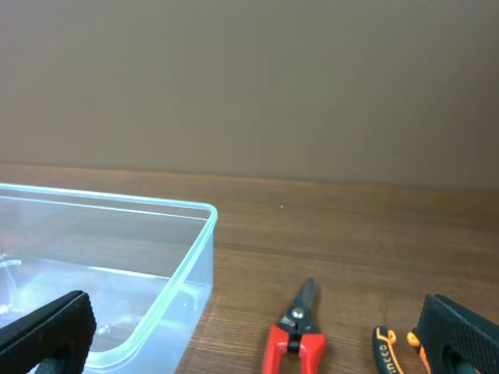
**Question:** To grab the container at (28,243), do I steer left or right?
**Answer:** Left.

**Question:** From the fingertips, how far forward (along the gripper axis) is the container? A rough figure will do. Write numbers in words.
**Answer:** Twenty-seven centimetres.

